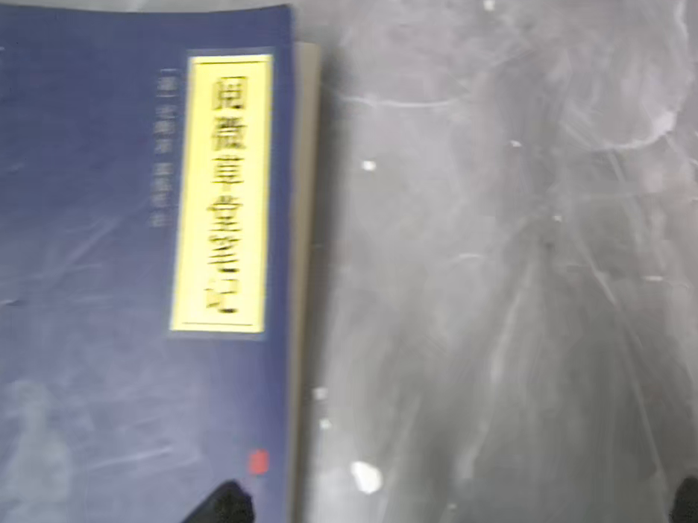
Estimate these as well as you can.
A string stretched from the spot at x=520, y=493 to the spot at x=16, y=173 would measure 223 millimetres.
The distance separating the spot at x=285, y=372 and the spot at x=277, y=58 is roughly 104 millimetres.
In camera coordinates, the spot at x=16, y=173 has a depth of 199 millimetres.
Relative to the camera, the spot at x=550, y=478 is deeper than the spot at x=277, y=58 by 36 millimetres.
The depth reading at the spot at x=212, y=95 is 192 millimetres.
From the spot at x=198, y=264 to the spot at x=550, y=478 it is 168 millimetres.
